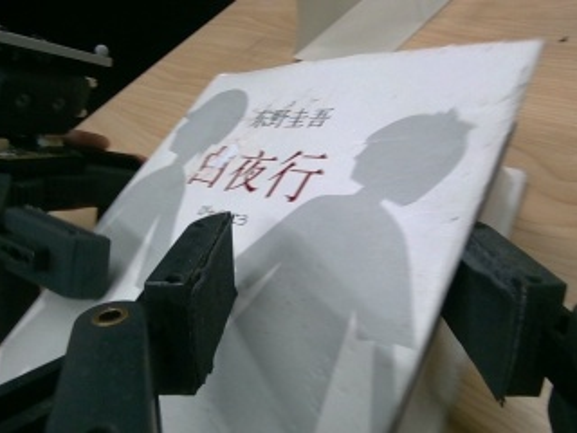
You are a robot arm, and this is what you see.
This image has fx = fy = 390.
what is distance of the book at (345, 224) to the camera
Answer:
9.6 centimeters.
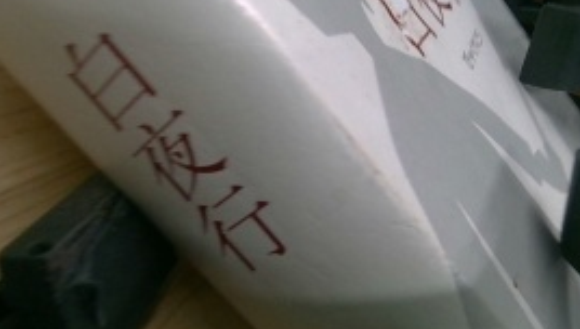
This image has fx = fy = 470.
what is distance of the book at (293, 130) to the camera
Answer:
5.8 centimeters.
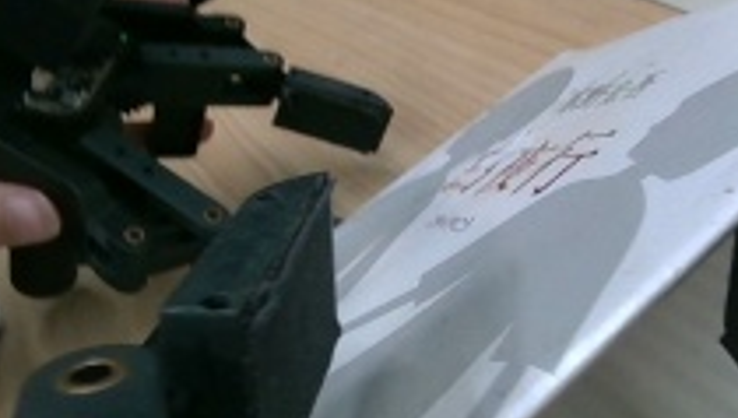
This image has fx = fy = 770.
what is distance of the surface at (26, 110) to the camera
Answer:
22.4 centimeters.
